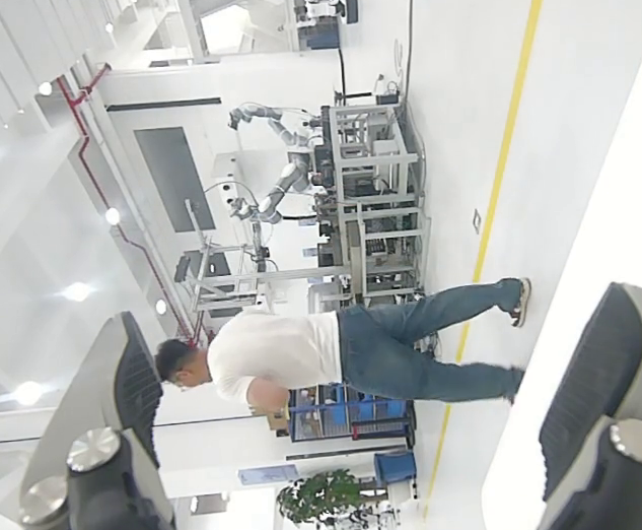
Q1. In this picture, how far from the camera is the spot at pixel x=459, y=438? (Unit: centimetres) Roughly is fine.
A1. 352 centimetres

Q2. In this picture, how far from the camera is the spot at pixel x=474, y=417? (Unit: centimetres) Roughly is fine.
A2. 314 centimetres

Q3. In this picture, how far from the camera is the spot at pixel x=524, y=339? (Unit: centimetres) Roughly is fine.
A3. 221 centimetres

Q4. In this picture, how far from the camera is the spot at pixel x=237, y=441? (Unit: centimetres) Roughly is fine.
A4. 585 centimetres

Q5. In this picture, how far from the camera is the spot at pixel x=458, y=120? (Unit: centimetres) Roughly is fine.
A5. 305 centimetres

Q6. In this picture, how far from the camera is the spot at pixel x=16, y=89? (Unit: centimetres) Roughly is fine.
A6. 442 centimetres

